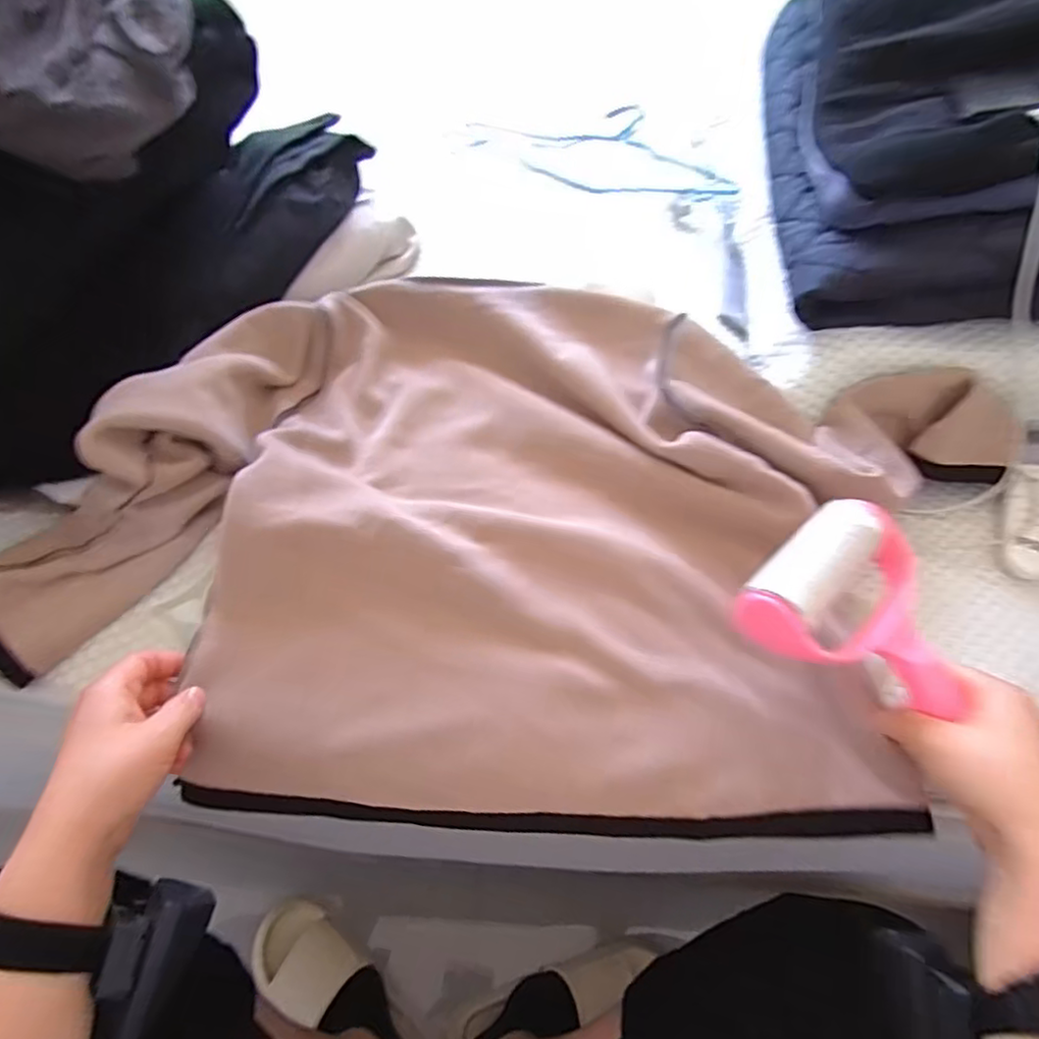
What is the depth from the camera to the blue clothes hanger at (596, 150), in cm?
84.6
